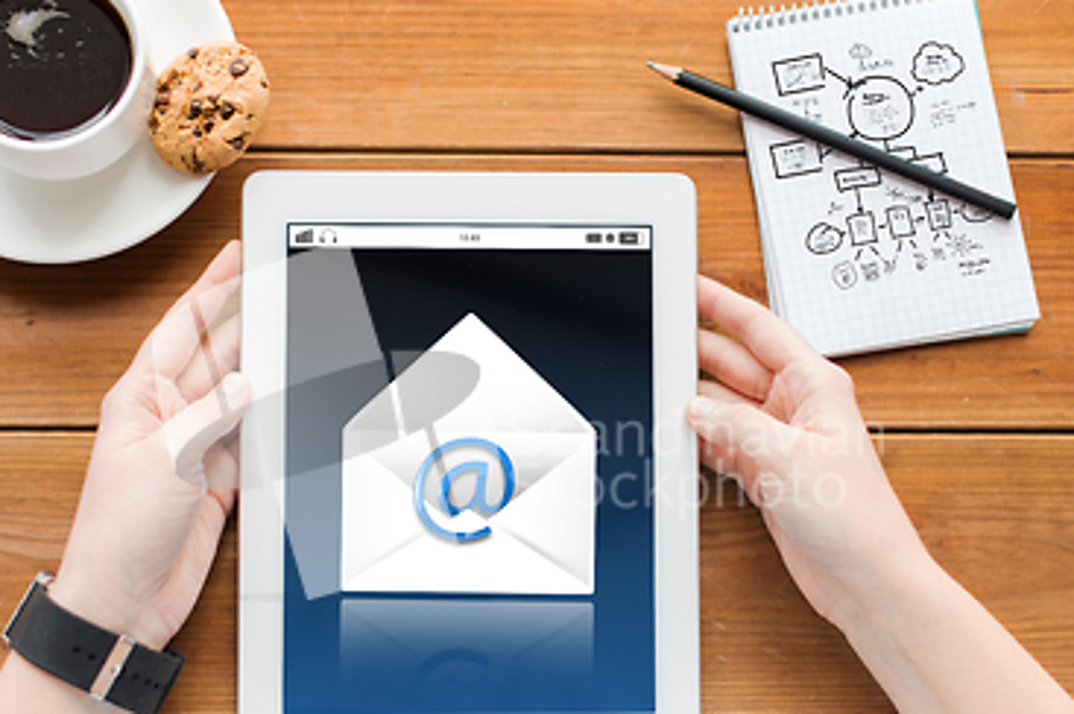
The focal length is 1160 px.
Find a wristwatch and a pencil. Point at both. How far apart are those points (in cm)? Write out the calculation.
Wristwatch: at (89, 654), depth ~ 44.6 cm
Pencil: at (838, 141), depth ~ 48.9 cm
Gap in the image plane ~ 36.6 cm
Depth gap = 48.9 - 44.6 = 4.3 cm
Distance = sqrt(gap in the image plane**2 + depth gap**2) = sqrt(36.6**2 + 4.3**2) = 36.9 cm
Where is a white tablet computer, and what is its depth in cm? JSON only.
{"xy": [469, 472], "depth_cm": 46.7}
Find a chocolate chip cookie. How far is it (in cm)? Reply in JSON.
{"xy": [209, 106], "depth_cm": 44.4}
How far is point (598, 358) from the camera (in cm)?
47.3
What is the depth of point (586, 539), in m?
0.47
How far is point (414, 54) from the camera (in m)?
0.50
